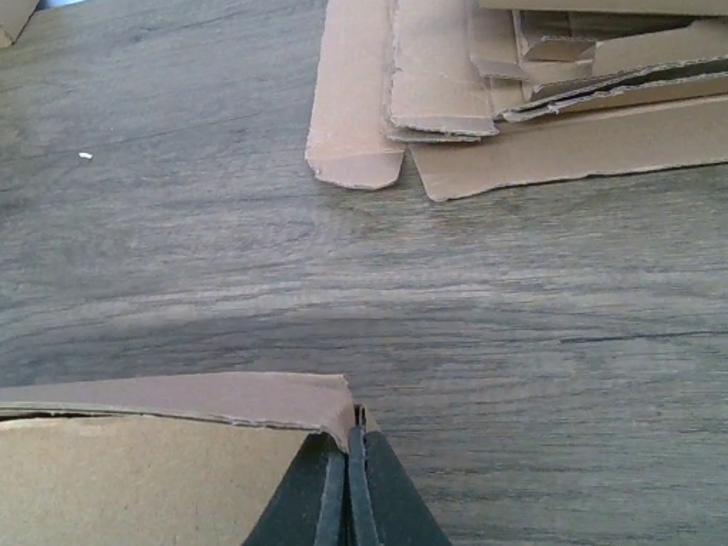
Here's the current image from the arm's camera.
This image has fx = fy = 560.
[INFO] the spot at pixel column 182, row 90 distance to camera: 41.2 centimetres
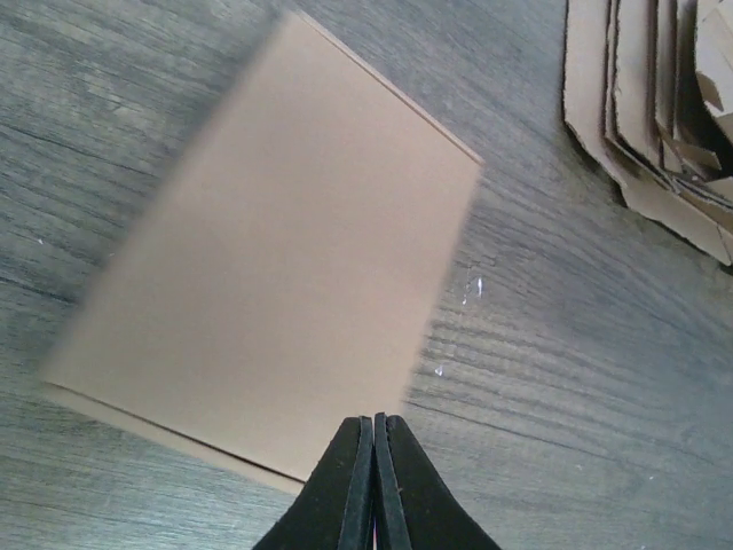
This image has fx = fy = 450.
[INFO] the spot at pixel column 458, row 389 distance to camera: 26.5 centimetres
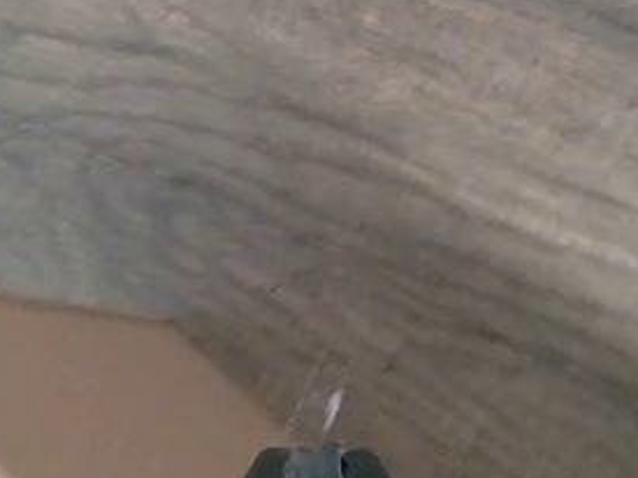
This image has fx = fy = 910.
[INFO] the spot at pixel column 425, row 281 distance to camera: 27.4 centimetres
